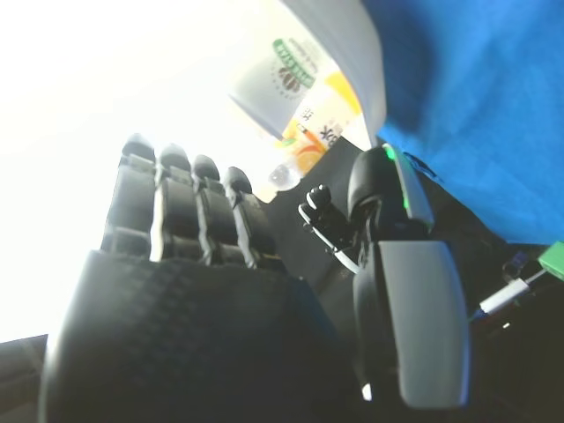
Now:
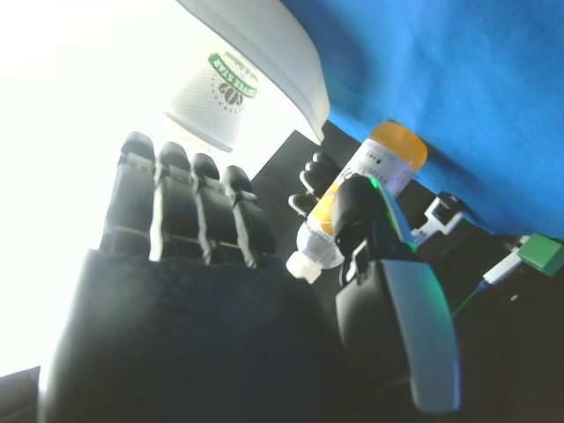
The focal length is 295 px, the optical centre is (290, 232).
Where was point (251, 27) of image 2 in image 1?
[329, 15]
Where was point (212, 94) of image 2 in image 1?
[271, 78]
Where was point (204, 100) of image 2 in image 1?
[263, 83]
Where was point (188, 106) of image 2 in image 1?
[247, 88]
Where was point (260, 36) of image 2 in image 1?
[336, 25]
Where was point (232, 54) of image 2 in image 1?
[295, 40]
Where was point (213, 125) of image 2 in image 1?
[269, 109]
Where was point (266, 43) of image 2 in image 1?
[340, 32]
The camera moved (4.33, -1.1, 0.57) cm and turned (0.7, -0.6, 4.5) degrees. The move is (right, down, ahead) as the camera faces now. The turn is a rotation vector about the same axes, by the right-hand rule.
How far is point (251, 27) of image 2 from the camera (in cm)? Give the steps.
Same point in image 1: (329, 15)
Lens distortion: small
Corrected for the turn = (329, 15) rotated by (-0.7, 0.6, -4.5) degrees = (315, 18)
Parallax in x = 315 - 251 = 64 px
Pixels from centre = 315 - 290 = 25 px
Depth = (focal length × move right - pixels from centre × move ahead) / parallax = (295 × 4.33 - 25 × 0.57) / 64 = (1277.35 - 14.25) / 64 = 1263.1 / 64 = 19.7 cm
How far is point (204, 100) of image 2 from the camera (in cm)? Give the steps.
Same point in image 1: (263, 83)
Lens distortion: small
Corrected for the turn = (263, 83) rotated by (-0.7, 0.6, -4.5) degrees = (255, 90)
Parallax in x = 255 - 204 = 51 px
Pixels from centre = 255 - 290 = -35 px
Depth = (focal length × move right - pixels from centre × move ahead) / parallax = (295 × 4.33 - (-35) × 0.57) / 51 = (1277.35 - (-19.95)) / 51 = 1297.3 / 51 = 25.4 cm
